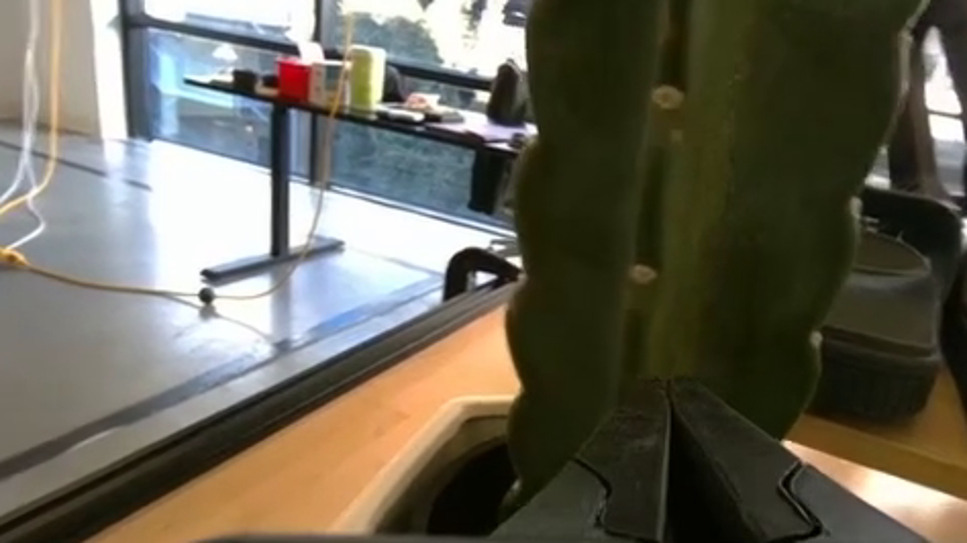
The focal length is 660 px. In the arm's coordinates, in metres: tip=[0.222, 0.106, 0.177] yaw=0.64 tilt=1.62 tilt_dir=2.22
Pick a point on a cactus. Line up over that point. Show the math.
Cactus: at (721, 143)
Going straight down, the gripper lands: below the picture
Error right in the picture ≈ 0.005 m
Error up in the picture ≈ 0.016 m
Picture right, in the arm's axes = (cos(yaw), sin(yaw)) = (cos(0.64), sin(0.64)) = (0.802, 0.597)
Picture up, in the arm's axes = (-sin(yaw), cos(yaw)) = (-0.597, 0.802)
Move = error right × picture right + error up × picture up = 0.005 × (0.802, 0.597) + 0.016 × (-0.597, 0.802) = (-0.006, 0.016) m
Target = tip + move = (0.222, 0.106) + (-0.006, 0.016) = (0.216, 0.122) m
Distance to move = √((-0.006)² + 0.016²) = 0.017 m
Lined up before the move (within 0.02 m)? 0.017 < 0.02, so yes
